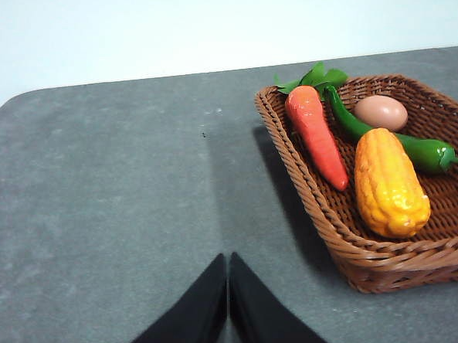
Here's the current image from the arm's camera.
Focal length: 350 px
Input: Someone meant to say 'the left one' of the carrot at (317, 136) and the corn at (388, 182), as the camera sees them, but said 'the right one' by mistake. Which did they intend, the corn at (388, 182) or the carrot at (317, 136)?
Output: the carrot
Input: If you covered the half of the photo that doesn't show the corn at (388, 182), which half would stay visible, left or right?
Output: right
